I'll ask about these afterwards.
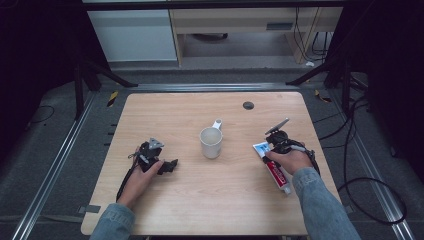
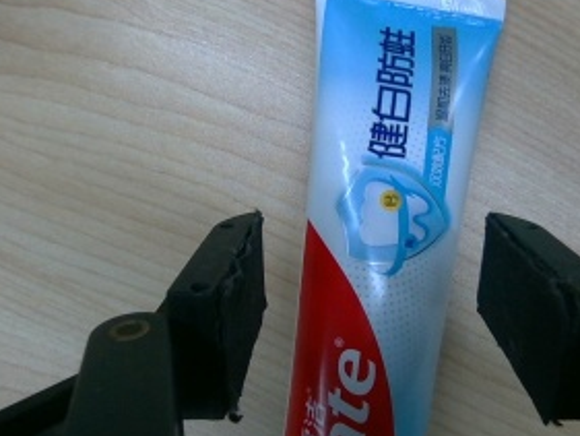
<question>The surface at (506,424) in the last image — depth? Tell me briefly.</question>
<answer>It's roughly 13.5 cm from the lens.</answer>
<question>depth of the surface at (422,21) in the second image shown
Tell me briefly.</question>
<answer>Estimated at 13.0 cm.</answer>
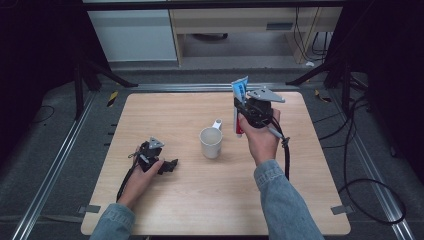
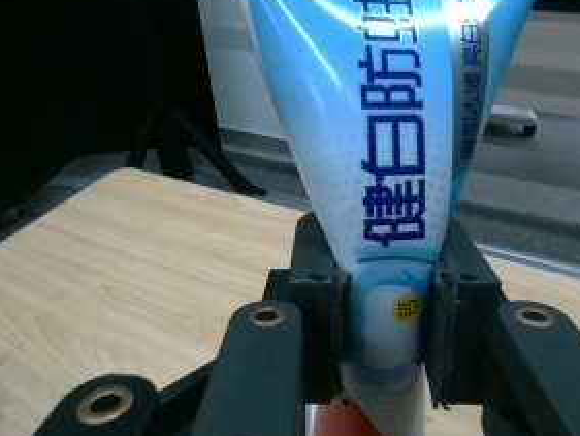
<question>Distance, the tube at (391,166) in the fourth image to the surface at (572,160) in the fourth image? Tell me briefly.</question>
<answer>Close to 181.9 cm.</answer>
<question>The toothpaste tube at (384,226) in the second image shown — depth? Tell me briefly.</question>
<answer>Its depth is about 11.5 cm.</answer>
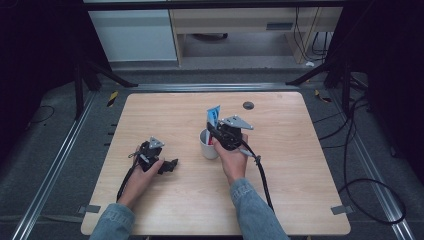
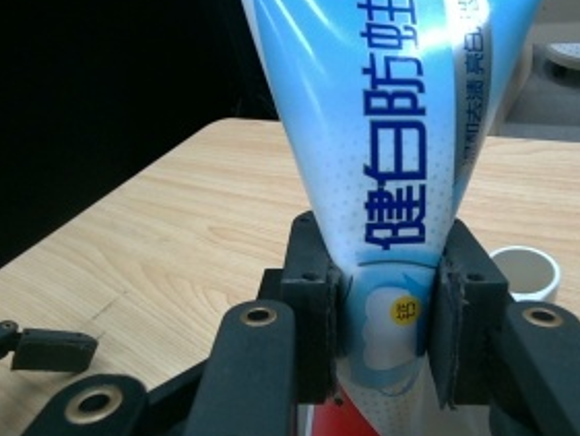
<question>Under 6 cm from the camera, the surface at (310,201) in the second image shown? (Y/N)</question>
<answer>N</answer>
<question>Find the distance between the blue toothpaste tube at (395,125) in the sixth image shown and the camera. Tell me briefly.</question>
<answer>Approximately 7.2 cm.</answer>
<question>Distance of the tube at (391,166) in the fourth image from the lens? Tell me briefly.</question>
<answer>It's 7.5 cm away.</answer>
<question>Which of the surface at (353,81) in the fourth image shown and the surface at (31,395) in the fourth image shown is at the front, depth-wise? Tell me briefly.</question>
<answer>The surface at (353,81) in the fourth image shown is the nearer one.</answer>
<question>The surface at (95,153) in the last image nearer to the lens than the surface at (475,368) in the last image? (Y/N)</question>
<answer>N</answer>
